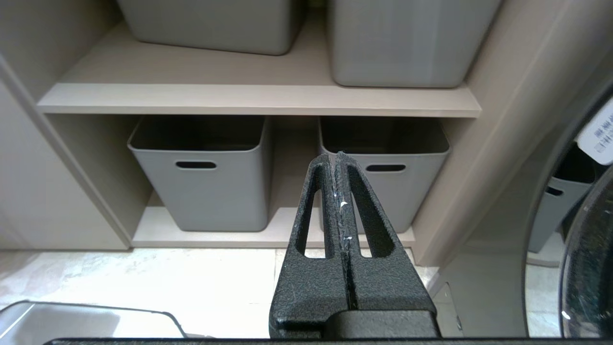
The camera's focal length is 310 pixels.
**Could you estimate how far pixel (67, 276) is from the camera? I need it in mm. Roughly is fine.**
740 millimetres

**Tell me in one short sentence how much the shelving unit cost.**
I can't tell what the shelving unit cost from a photo.

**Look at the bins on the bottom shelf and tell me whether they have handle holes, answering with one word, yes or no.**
Yes

**How far from the camera would you say pixel (366, 109) is? I need it in mm. Roughly is fine.**
495 millimetres

**What's the camera depth reading for pixel (194, 318)? I need it in mm. Roughly is fine.**
683 millimetres

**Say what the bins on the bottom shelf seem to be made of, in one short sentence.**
They seem to be made of plastic.

